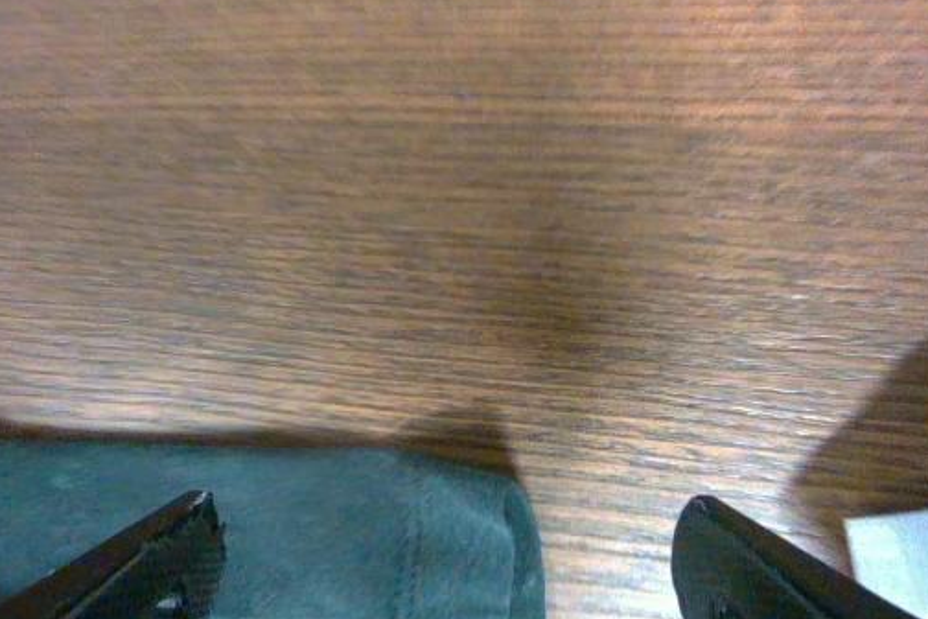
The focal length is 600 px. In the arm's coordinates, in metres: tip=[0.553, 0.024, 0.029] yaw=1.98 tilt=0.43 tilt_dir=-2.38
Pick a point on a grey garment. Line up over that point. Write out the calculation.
Grey garment: at (382, 538)
Spot straight below the gripper: (471, 465)
Offset right in the picture ≈ -0.019 m
Offset up in the picture ≈ -0.017 m
Picture right, in the arm's axes = (cos(yaw), sin(yaw)) = (cos(1.98), sin(1.98)) = (-0.398, 0.917)
Picture up, in the arm's axes = (-sin(yaw), cos(yaw)) = (-0.917, -0.398)
Move = offset right · picture right + offset up · picture up = -0.019 · (-0.398, 0.917) + (-0.017) · (-0.917, -0.398) = (0.023, -0.011) m
New position = tip + move = (0.553, 0.024) + (0.023, -0.011) = (0.576, 0.013) m
Distance to move = √(0.023² + (-0.011)²) = 0.025 m
Lined up already (within 0.02 m)? 0.025 ≥ 0.02, so no
